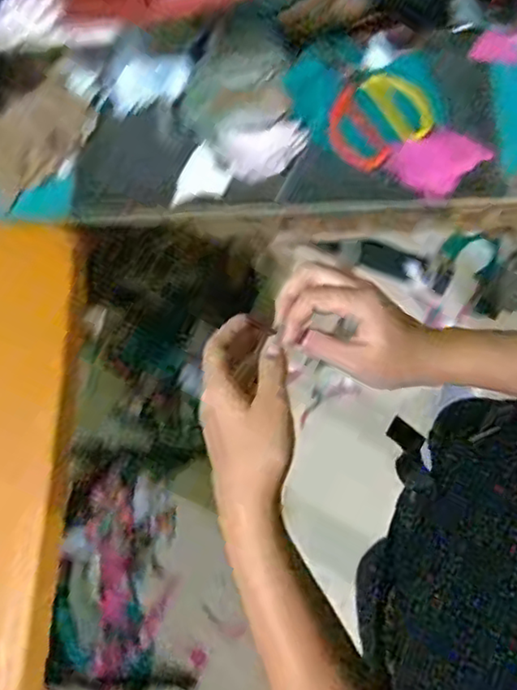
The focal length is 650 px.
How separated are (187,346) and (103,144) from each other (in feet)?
2.192

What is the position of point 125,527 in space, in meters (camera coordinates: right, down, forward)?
(-0.250, 0.349, 1.369)

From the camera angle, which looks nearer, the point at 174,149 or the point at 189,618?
the point at 174,149

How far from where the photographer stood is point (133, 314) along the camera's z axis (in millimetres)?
1414

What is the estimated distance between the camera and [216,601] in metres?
1.374

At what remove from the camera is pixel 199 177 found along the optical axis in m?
0.834

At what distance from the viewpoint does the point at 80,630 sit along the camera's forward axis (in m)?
1.290

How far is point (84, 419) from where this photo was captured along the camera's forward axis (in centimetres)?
136.8

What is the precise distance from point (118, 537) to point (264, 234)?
0.660 m

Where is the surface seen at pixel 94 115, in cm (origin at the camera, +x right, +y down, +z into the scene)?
(-20.6, -29.6, 85.2)

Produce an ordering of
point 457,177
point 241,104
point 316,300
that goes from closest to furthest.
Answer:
point 316,300 → point 457,177 → point 241,104

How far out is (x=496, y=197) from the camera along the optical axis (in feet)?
2.523

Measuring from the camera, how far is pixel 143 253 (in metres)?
1.382

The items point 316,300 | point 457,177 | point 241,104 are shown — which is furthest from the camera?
point 241,104

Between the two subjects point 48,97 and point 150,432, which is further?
point 150,432

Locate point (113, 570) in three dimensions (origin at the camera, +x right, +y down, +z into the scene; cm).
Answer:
(-26.5, 42.0, 134.1)

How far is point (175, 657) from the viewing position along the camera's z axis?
1.324m

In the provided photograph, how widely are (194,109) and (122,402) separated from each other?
729mm

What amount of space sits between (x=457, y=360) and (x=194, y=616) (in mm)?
1079

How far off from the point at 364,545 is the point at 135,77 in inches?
34.73

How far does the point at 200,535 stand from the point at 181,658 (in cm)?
22.0

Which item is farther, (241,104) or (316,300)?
(241,104)

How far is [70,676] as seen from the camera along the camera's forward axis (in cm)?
126.4
